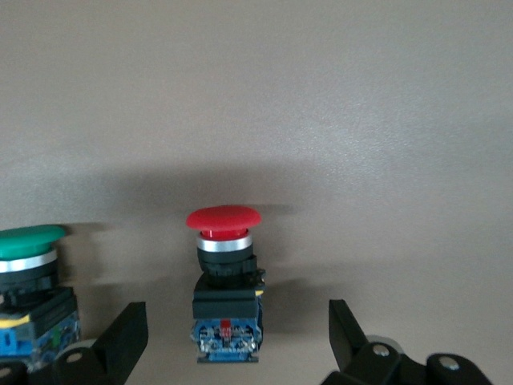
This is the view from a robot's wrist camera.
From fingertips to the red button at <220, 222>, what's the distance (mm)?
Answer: 47
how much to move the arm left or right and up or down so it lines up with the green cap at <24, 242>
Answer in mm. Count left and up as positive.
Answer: 109, 35
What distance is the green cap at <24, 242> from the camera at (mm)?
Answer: 158
